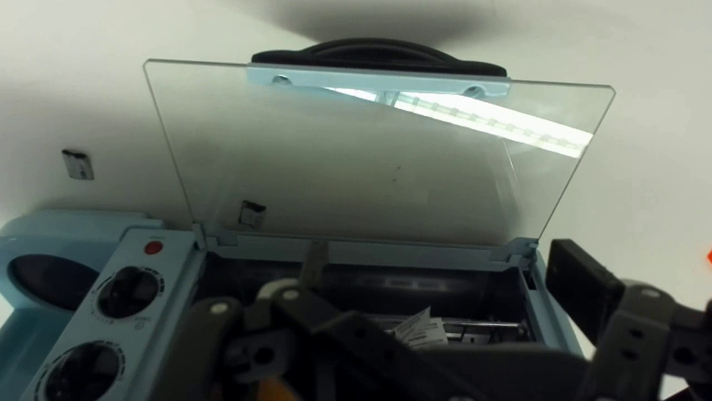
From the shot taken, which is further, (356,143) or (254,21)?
(356,143)

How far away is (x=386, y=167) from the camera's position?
0.300m

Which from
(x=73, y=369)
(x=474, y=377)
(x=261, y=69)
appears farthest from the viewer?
(x=73, y=369)

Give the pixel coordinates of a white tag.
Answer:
(423, 332)

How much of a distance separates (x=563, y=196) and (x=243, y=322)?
0.285m

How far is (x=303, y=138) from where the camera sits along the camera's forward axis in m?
0.285

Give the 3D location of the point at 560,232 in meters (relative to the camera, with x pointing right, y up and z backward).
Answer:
(0.170, -0.026, -0.344)

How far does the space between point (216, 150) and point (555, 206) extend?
0.866 ft

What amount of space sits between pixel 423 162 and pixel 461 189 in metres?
0.040

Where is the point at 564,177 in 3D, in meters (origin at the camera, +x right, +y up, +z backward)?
(0.154, 0.018, -0.305)

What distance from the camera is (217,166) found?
11.96 inches

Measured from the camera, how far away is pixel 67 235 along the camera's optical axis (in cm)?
31.2

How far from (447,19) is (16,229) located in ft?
1.155

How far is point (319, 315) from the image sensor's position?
103 millimetres

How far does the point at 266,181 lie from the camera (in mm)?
312

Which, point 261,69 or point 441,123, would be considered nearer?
point 261,69

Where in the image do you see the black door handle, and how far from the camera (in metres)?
[378,55], 0.234 metres

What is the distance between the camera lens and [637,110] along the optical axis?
26.7cm

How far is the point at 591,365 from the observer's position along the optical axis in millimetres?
79
